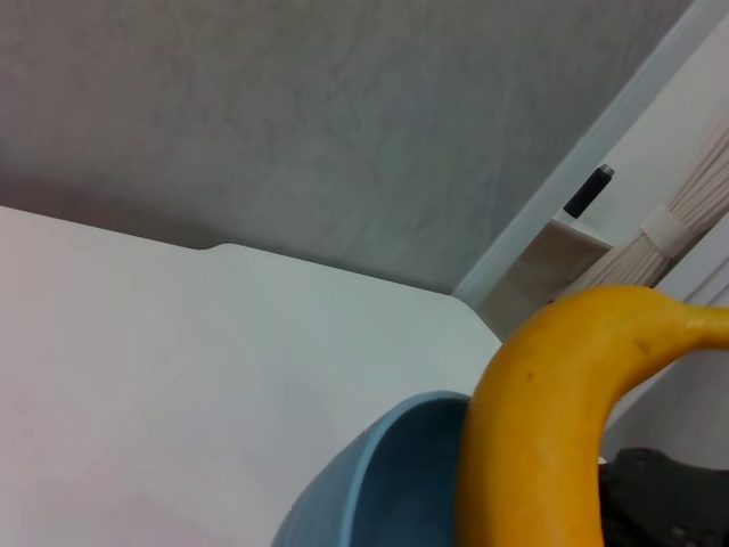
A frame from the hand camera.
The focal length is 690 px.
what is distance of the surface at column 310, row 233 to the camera about 72.1cm
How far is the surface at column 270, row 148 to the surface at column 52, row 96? about 18.6cm
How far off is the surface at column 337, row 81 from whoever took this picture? about 60.8cm
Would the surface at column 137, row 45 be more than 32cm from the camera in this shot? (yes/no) yes
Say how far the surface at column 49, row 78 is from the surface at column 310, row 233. about 29.9cm
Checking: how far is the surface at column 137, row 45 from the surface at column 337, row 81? about 17.5cm
